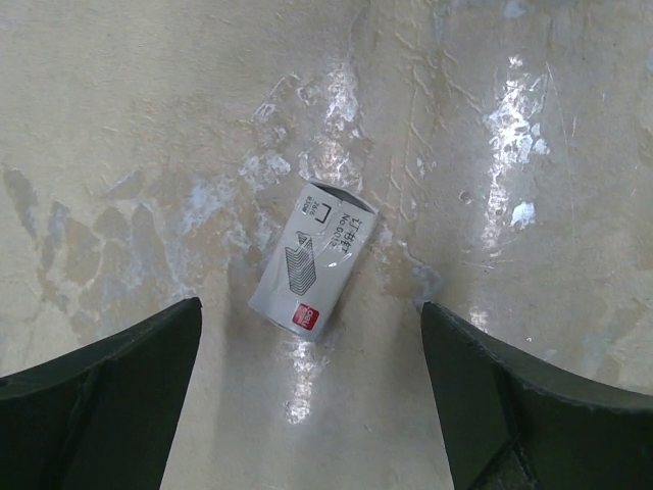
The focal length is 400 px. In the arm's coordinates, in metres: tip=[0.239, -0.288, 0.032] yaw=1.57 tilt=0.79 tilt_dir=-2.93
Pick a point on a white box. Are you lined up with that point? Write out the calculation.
White box: pixel (330, 225)
Where the gripper would land, going straight down: (312, 312)
Offset right in the picture ≈ 0.007 m
Offset up in the picture ≈ 0.033 m
Picture right, in the arm's axes = (cos(yaw), sin(yaw)) = (cos(1.57), sin(1.57)) = (0.001, 1.000)
Picture up, in the arm's axes = (-sin(yaw), cos(yaw)) = (-1.000, 0.001)
Move = offset right × picture right + offset up × picture up = 0.007 × (0.001, 1.000) + 0.033 × (-1.000, 0.001) = (-0.033, 0.007) m
New position = tip + move = (0.239, -0.288) + (-0.033, 0.007) = (0.206, -0.281) m
Distance to move = √((-0.033)² + 0.007²) = 0.034 m
Lined up (within 0.02 m)? 0.034 ≥ 0.02, so no
